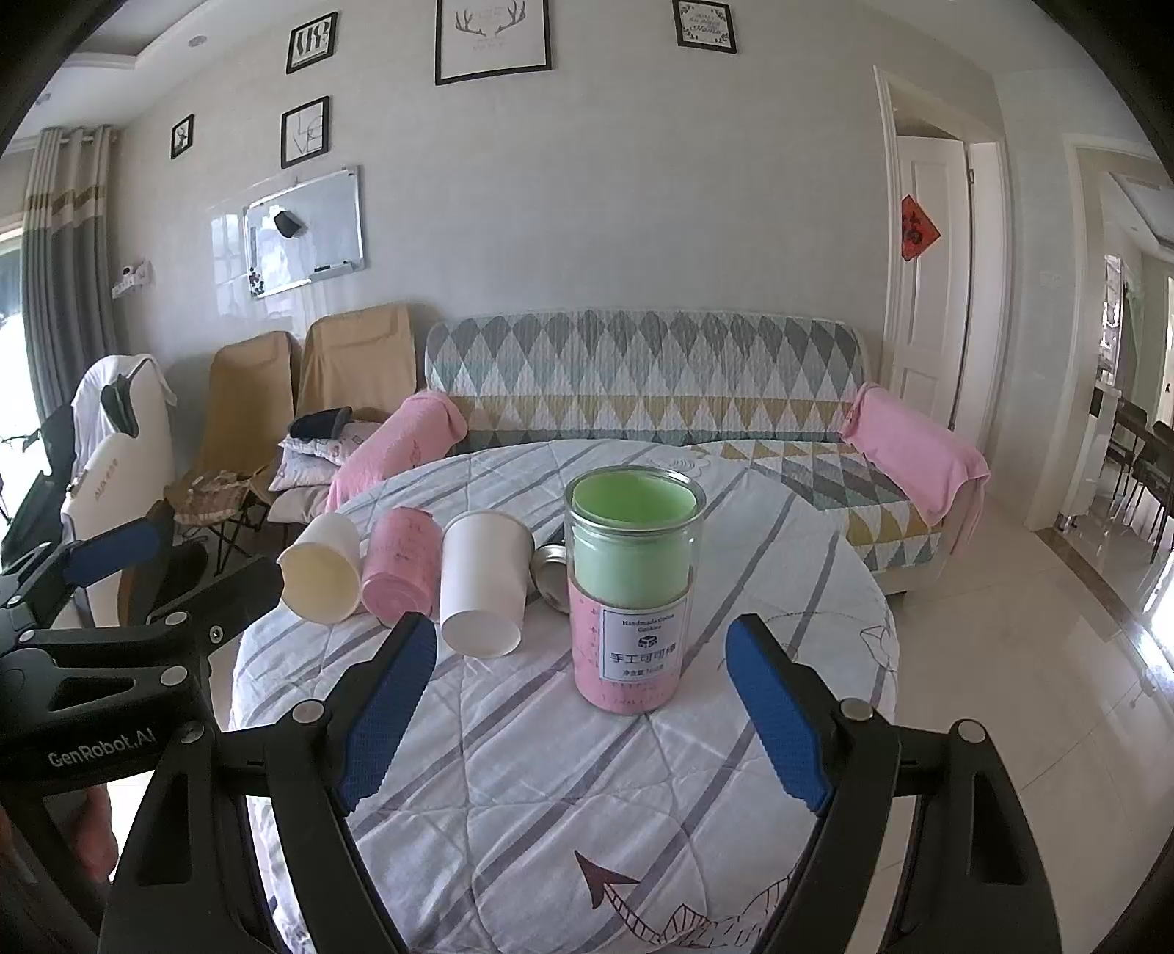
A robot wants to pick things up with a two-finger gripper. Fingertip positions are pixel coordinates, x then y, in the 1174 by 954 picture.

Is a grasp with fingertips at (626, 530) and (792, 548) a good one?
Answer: No

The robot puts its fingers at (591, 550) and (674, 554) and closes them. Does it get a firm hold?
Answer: No

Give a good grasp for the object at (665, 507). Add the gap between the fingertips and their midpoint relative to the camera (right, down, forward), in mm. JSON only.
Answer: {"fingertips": [[545, 550], [721, 554]], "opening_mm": 89, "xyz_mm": [27, 25, 224]}

